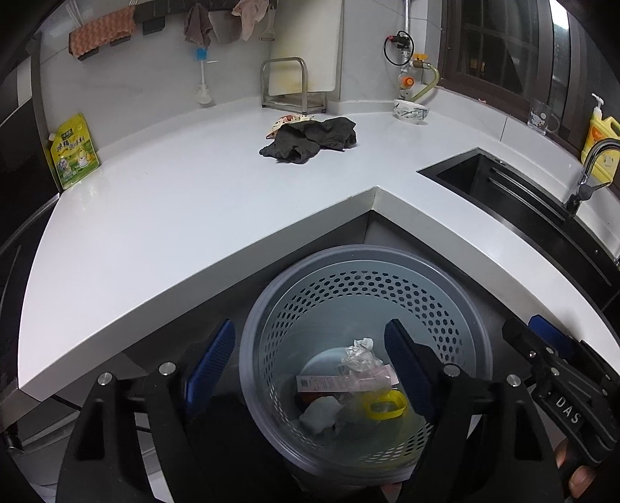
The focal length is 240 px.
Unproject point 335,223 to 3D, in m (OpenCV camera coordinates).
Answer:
(0.028, -0.041, 0.263)

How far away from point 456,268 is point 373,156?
215 millimetres

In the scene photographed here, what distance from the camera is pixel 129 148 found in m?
0.46

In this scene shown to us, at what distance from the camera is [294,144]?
0.33m

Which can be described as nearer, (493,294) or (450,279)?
(493,294)

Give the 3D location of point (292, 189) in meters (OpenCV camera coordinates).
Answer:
(-0.020, -0.079, 0.259)

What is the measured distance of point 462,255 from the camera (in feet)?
0.73

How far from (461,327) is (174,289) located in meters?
0.31

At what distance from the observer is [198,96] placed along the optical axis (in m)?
0.51

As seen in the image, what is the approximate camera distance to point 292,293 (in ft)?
0.90

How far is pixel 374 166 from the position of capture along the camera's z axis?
1.038 feet

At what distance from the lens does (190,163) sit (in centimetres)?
32.6

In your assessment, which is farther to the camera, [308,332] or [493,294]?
[308,332]

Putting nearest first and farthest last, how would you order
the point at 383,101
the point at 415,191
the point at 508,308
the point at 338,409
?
the point at 508,308 < the point at 415,191 < the point at 338,409 < the point at 383,101

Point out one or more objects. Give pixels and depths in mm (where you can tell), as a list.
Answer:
- round grey perforated plastic bin (457, 302): 245 mm
- glossy yellow-green pouch (74, 153)
- chrome faucet (585, 191)
- limp dark grey cloth (310, 139): 344 mm
- flat pink paper strip (345, 381): 382 mm
- crumpled white tissue (362, 346): 418 mm

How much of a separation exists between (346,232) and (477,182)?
508 millimetres

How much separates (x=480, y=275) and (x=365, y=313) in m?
0.20

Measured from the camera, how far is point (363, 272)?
311 millimetres
